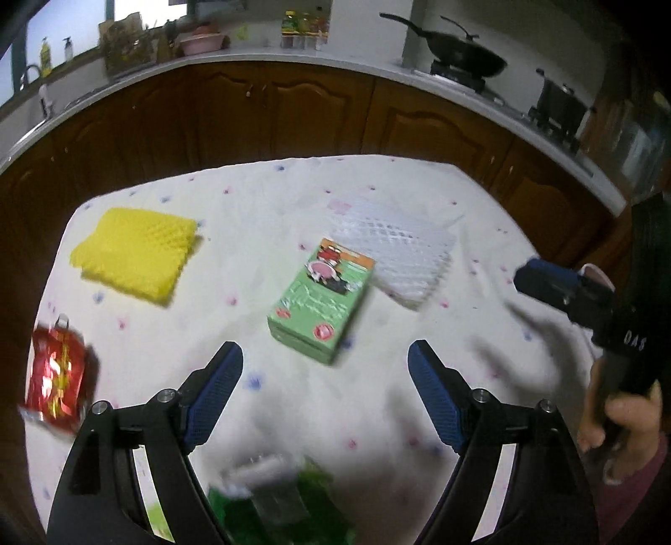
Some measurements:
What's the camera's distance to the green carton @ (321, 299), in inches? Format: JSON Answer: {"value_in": 7.1}
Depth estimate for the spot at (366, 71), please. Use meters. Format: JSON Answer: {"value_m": 0.601}
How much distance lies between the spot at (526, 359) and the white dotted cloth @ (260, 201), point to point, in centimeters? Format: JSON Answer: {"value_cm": 33.7}
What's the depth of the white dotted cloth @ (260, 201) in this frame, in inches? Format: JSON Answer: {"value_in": 11.1}
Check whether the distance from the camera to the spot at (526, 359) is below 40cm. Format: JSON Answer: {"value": true}
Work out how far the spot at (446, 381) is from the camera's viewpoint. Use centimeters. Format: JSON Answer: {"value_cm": 8.0}
